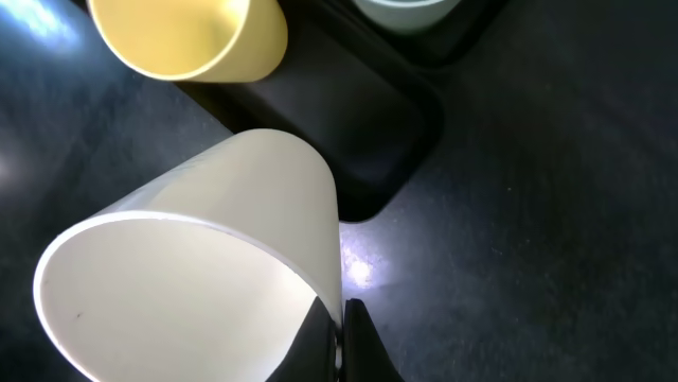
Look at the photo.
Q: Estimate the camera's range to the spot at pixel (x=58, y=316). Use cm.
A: That's 9.1 centimetres.
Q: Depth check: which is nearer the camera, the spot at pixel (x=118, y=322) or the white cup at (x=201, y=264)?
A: Going with the spot at pixel (x=118, y=322).
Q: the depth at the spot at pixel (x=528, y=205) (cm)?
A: 22.2 centimetres, roughly.
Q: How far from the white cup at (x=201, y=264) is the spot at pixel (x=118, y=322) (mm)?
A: That's roughly 35 millimetres.
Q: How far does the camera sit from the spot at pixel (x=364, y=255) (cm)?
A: Its depth is about 24.5 centimetres.
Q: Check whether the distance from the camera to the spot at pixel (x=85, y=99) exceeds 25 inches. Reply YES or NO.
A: NO
